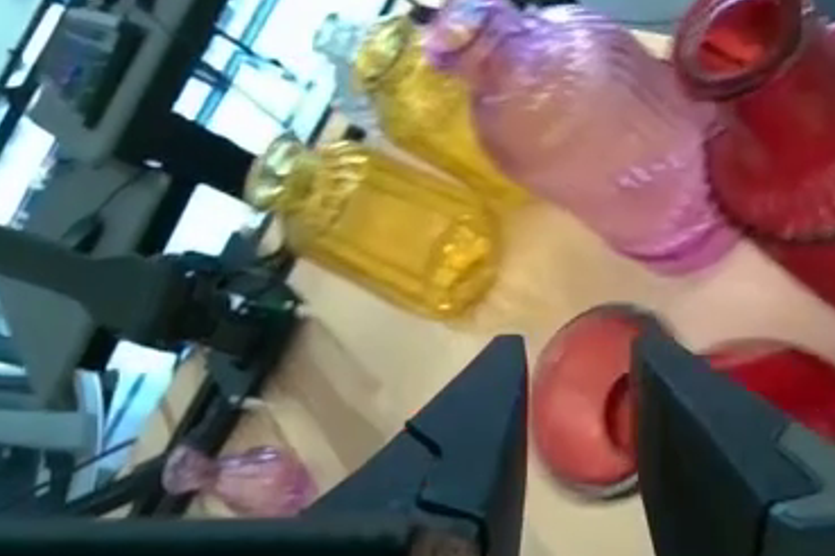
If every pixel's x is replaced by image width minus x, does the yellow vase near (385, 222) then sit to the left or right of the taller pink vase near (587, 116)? Right.
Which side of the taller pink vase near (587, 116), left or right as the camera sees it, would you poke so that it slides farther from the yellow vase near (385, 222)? Left.
